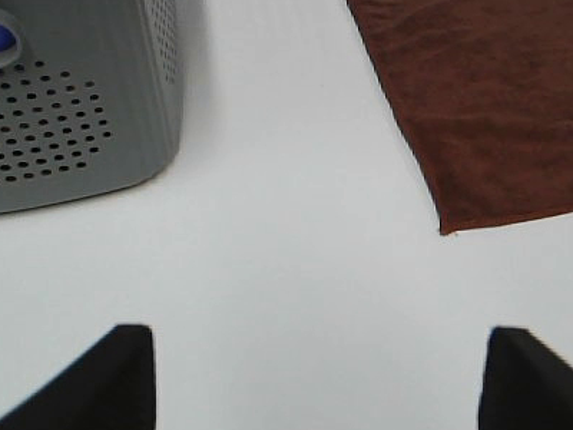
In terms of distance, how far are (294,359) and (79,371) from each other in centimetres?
30.9

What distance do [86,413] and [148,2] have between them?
1.180 feet

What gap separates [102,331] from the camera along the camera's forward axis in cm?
41.9

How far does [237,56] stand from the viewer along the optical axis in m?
0.57

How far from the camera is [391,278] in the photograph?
1.412ft

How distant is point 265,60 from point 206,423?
30.1 centimetres

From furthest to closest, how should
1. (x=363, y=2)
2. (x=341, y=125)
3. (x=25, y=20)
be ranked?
(x=363, y=2) → (x=341, y=125) → (x=25, y=20)

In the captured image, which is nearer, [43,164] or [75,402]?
[75,402]

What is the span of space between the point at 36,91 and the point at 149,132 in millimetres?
76

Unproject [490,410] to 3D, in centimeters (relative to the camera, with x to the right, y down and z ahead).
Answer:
(3.3, 3.2, 11.5)

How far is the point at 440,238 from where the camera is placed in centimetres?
44.7

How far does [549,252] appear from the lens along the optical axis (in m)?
0.43

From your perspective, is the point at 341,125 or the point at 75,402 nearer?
the point at 75,402

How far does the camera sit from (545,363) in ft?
0.33

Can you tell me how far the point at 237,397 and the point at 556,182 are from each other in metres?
0.25

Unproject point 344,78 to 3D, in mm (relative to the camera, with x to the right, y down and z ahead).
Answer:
(46, -108, 550)

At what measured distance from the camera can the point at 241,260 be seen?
0.45m

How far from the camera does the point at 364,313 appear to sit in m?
0.42

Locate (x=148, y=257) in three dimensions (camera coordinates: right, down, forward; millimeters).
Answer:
(-87, 26, 451)

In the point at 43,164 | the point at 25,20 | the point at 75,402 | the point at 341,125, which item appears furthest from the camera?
the point at 341,125

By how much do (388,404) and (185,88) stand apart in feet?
0.97

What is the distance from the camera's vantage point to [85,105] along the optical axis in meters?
0.42

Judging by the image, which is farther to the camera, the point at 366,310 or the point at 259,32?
the point at 259,32
